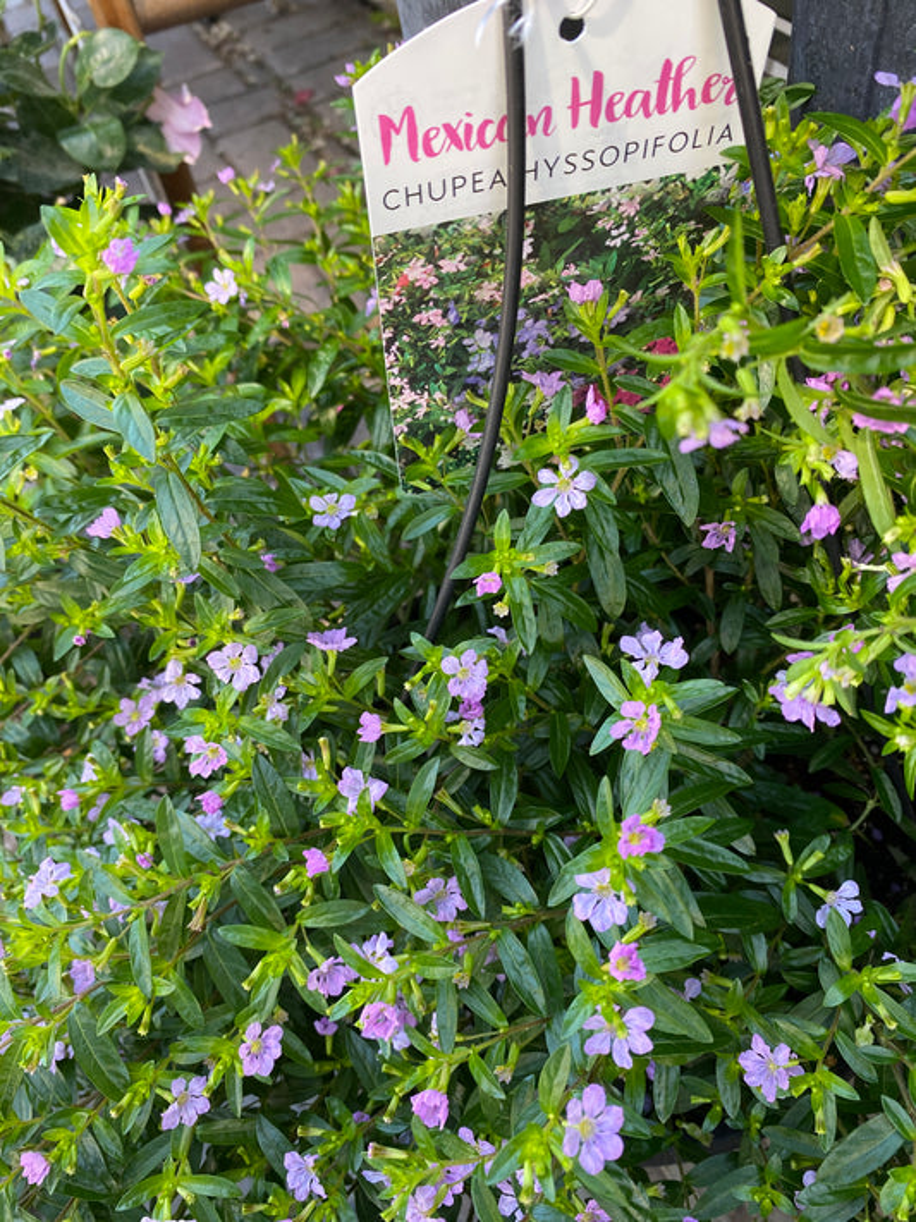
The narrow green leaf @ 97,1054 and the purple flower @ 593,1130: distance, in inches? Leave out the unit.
4.8

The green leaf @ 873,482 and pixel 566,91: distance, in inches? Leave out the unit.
4.6

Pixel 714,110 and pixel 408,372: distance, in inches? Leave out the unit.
3.9

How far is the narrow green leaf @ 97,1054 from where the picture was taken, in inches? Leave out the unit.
15.7

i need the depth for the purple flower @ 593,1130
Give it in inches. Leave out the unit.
14.2

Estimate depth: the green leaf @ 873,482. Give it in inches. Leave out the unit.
13.9

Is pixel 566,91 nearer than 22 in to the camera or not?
yep

